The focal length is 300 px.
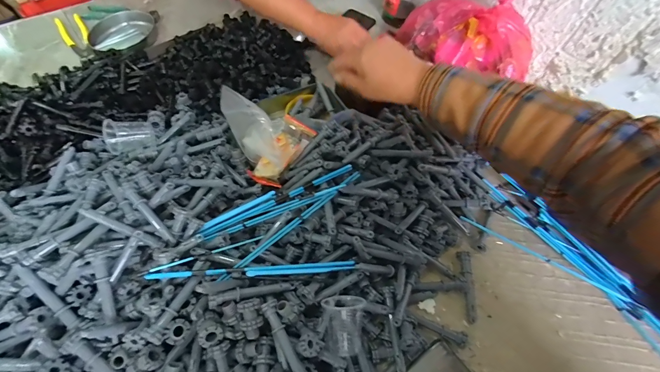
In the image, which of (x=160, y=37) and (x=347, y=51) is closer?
(x=347, y=51)

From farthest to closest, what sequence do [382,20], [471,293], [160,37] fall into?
1. [382,20]
2. [160,37]
3. [471,293]

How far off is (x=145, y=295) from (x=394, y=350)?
0.29 meters

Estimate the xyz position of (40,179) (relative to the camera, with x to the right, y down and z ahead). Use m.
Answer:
(-0.413, -0.010, 0.430)

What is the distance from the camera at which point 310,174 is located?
1.368 ft

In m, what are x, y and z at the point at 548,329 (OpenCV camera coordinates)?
(0.291, 0.191, 0.401)

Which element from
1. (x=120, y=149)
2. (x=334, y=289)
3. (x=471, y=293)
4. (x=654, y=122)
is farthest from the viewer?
(x=120, y=149)

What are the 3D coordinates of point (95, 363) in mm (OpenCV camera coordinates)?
(-229, 173, 294)

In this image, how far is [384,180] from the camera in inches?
16.84

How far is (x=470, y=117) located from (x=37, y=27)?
0.85 metres

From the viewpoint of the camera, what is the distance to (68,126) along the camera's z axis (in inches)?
17.78

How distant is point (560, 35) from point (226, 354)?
713 millimetres

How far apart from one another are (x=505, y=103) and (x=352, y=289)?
0.27m

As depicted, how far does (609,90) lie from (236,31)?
0.68 metres

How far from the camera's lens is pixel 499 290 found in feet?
1.40

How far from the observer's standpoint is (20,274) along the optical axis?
306mm

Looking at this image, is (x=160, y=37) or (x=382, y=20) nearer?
(x=160, y=37)

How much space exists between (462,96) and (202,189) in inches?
13.49

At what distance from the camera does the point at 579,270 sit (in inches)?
16.77

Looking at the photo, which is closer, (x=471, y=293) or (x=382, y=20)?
(x=471, y=293)

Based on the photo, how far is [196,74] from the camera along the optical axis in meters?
0.54

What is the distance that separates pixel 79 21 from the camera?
2.118 feet

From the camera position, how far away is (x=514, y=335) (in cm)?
39.7
